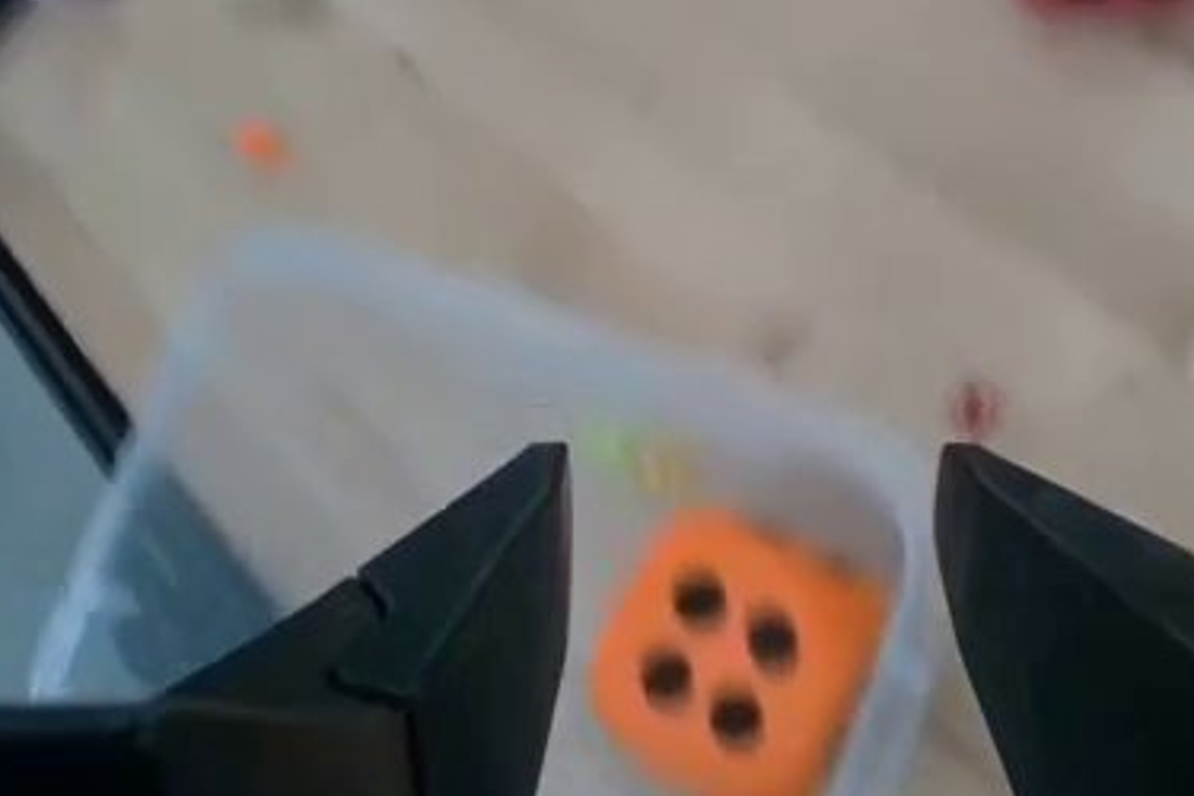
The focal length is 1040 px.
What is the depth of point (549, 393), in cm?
45.7
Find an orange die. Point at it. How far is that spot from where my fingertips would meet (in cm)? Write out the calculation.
Where the fingertips would meet: pixel (772, 491), depth: about 10.9 cm
Orange die: pixel (743, 638), depth: about 31.1 cm
Ahead = object depth - fingertip depth = 31.1 - 10.9 = 20.2 cm
Right of the fingertips: about 1.1 cm
Down from the fingertips: about 7.9 cm
Total distance = sqrt(ahead^2 + right^2 + down^2) = sqrt(20.2^2 + 1.1^2 + 7.9^2) = 21.7 cm
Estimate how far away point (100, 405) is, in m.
0.55
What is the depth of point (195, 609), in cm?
49.5
